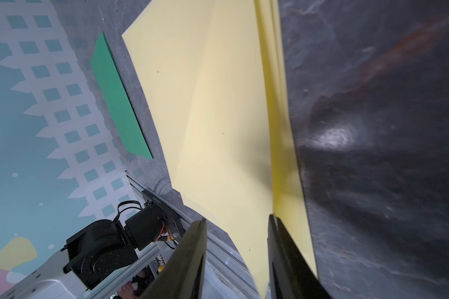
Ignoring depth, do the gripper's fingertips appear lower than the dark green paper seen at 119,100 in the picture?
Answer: Yes.
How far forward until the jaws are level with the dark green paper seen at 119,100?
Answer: Around 245 millimeters to go.
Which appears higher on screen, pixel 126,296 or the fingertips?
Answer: In the image, the fingertips appear higher than pixel 126,296.
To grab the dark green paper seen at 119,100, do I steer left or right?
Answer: Hmm, left.
